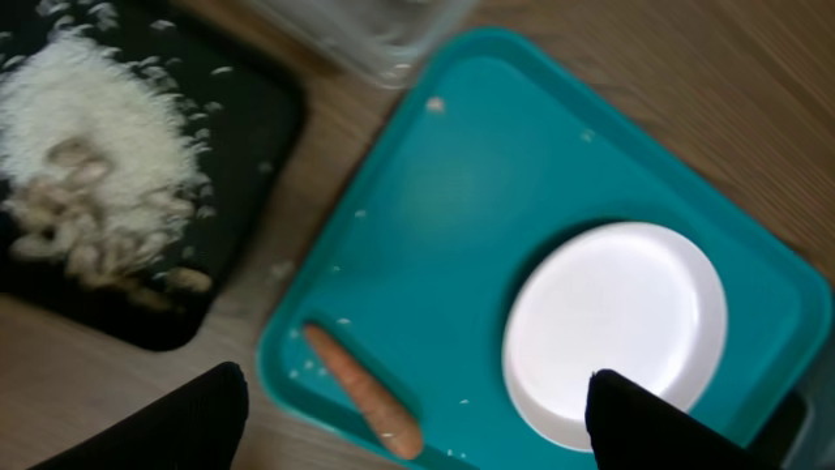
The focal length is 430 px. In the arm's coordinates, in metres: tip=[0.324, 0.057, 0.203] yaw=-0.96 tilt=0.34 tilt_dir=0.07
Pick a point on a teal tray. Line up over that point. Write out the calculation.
Teal tray: at (497, 174)
Going straight down, the gripper lands at: (365, 235)
Gap right in the picture ≈ 0.094 m
Gap up in the picture ≈ 0.042 m
Picture right, in the arm's axes = (cos(yaw), sin(yaw)) = (cos(-0.96), sin(-0.96)) = (0.574, -0.819)
Picture up, in the arm's axes = (-sin(yaw), cos(yaw)) = (0.819, 0.574)
Move = gap right × picture right + gap up × picture up = 0.094 × (0.574, -0.819) + 0.042 × (0.819, 0.574) = (0.088, -0.053) m
Goal = tip + move = (0.324, 0.057) + (0.088, -0.053) = (0.412, 0.004) m
Distance to move = √(0.088² + (-0.053)²) = 0.103 m
Lined up before moving (within 0.02 m)? 0.103 ≥ 0.02, so no
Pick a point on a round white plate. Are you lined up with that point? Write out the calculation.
Round white plate: at (619, 311)
Going straight down, the gripper lands at: (365, 235)
Gap right in the picture ≈ 0.200 m
Gap up in the picture ≈ -0.064 m
Picture right, in the arm's axes = (cos(yaw), sin(yaw)) = (cos(-0.96), sin(-0.96)) = (0.574, -0.819)
Picture up, in the arm's axes = (-sin(yaw), cos(yaw)) = (0.819, 0.574)
Move = gap right × picture right + gap up × picture up = 0.200 × (0.574, -0.819) + (-0.064) × (0.819, 0.574) = (0.062, -0.201) m
Goal = tip + move = (0.324, 0.057) + (0.062, -0.201) = (0.386, -0.144) m
Distance to move = √(0.062² + (-0.201)²) = 0.210 m
Lined up (within 0.02 m)? 0.210 ≥ 0.02, so no
